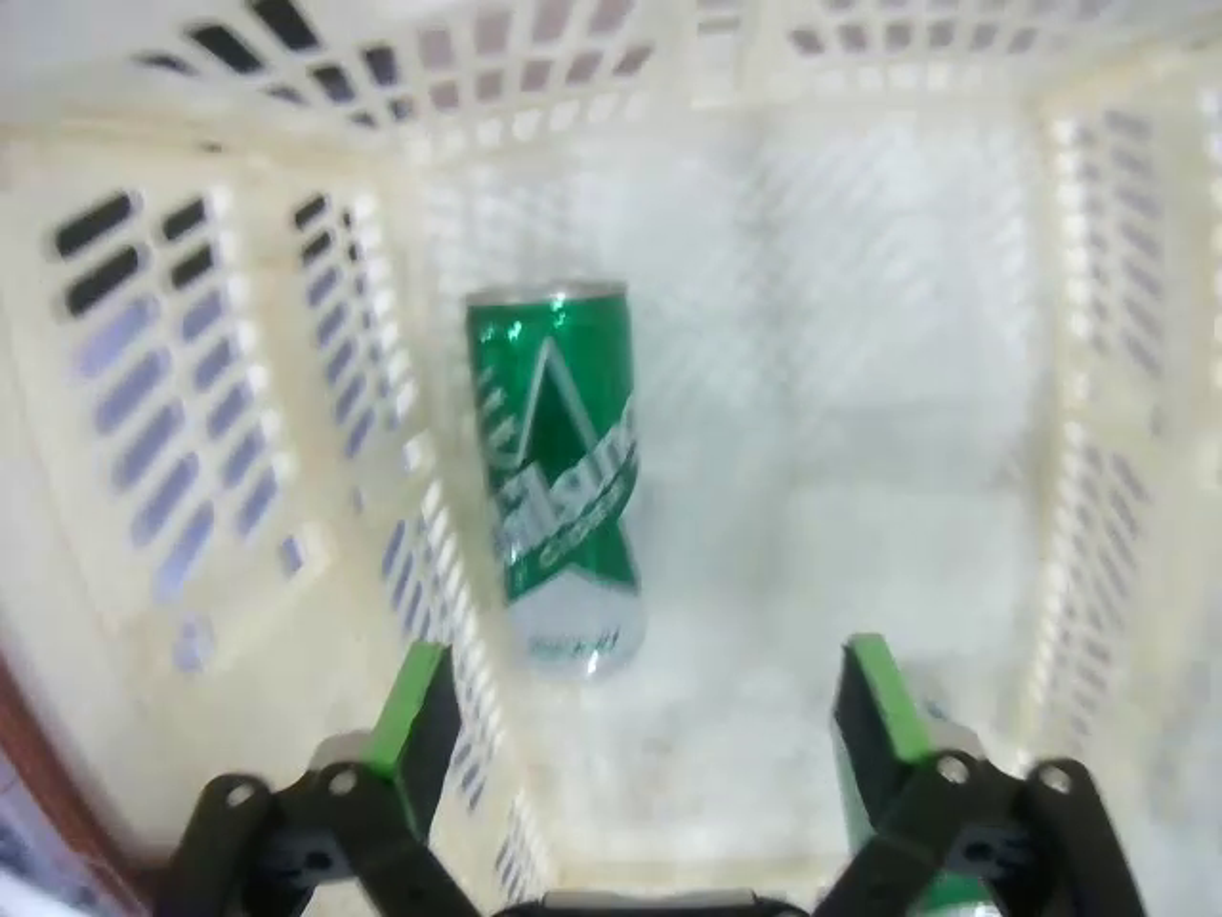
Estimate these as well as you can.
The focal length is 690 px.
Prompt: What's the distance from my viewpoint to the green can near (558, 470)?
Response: ~0.204 m

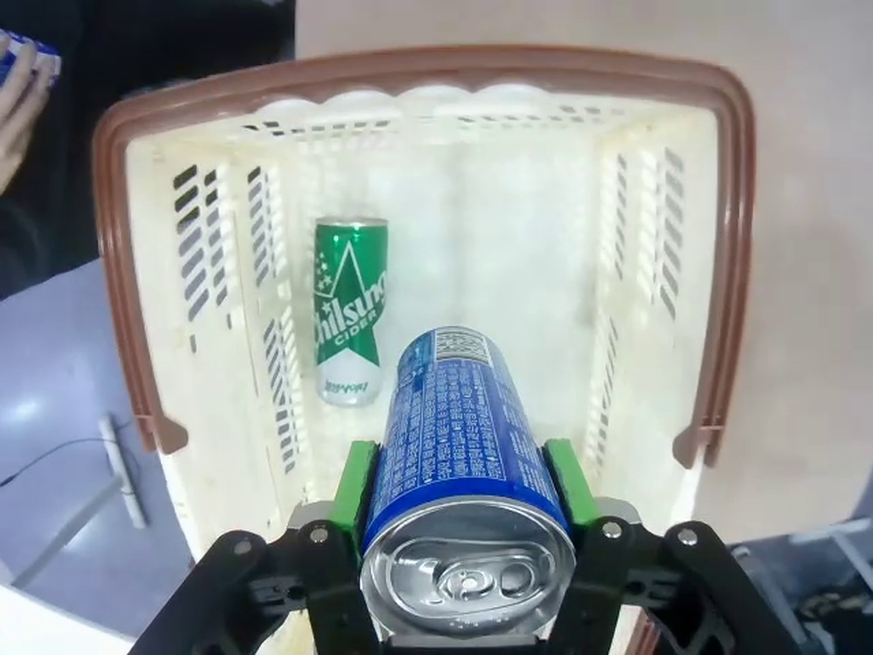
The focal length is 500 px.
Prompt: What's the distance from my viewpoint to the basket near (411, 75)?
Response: ~0.143 m

